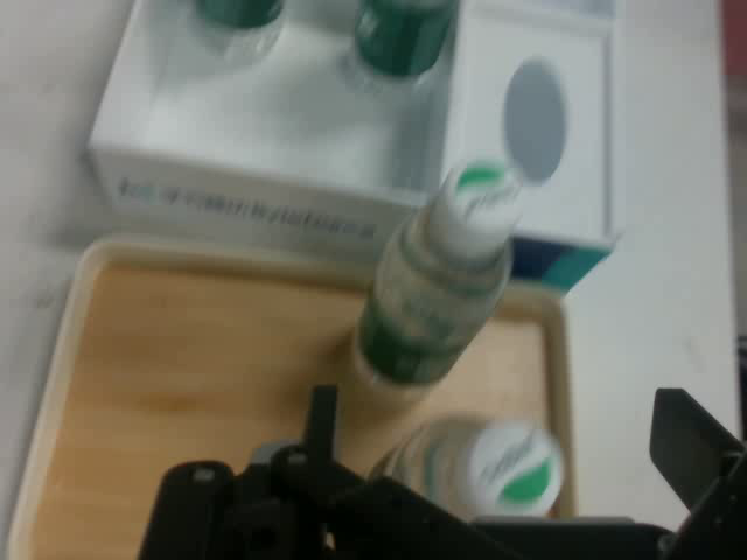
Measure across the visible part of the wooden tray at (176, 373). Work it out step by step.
Physical span ≈ 30.6 cm
Opposite edges: (43, 400), (569, 400)
Apparent span = 569 - 43 = 526 px
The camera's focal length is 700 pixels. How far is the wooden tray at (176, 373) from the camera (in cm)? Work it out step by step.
Distance = focal length * physical span / apparent span = 700 * 30.6 / 526 = 40.7 cm
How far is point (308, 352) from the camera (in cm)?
42.9
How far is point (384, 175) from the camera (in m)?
0.483
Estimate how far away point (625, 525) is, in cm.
10.8
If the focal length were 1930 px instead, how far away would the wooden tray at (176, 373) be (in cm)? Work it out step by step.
Distance = focal length * physical span / apparent span = 1930 * 30.6 / 526 = 112.3 cm
